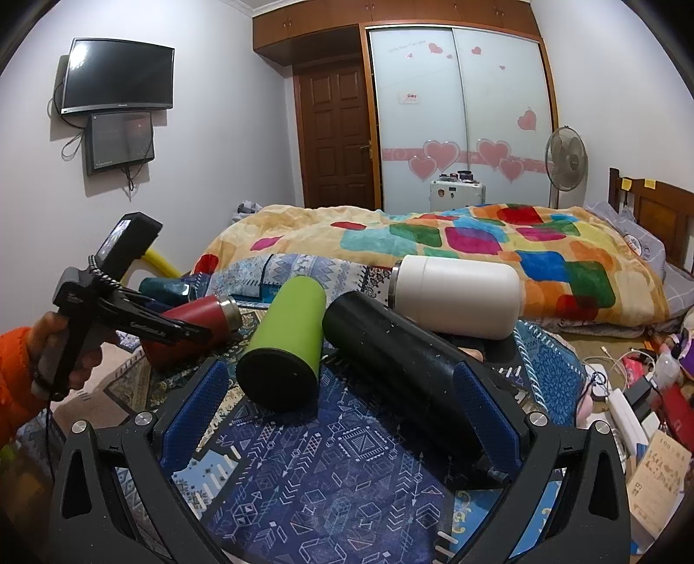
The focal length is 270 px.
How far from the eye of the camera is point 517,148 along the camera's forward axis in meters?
1.51

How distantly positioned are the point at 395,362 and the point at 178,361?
24.2 centimetres

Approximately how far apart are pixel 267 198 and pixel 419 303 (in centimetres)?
233.1

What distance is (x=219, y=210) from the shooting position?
170.8cm

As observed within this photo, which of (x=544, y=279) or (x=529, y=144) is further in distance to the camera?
(x=529, y=144)

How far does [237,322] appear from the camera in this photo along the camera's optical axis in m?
0.30

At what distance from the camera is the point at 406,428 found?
7.05 inches

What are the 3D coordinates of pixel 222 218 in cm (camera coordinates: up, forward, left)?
(49.3, 174.7, 83.1)

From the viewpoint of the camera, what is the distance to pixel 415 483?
0.14m

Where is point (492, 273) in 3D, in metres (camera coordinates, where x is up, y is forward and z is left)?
(0.014, 0.236, -0.152)

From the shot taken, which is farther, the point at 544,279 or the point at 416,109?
the point at 416,109

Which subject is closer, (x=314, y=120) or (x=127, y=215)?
(x=127, y=215)

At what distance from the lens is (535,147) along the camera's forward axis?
144.8cm

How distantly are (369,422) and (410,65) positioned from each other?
2312 millimetres

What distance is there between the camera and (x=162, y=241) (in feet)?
4.13

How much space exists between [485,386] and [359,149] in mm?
2770

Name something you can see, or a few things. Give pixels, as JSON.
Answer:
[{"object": "red cup", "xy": [195, 321]}]

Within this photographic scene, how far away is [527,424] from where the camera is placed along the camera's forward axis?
59 millimetres
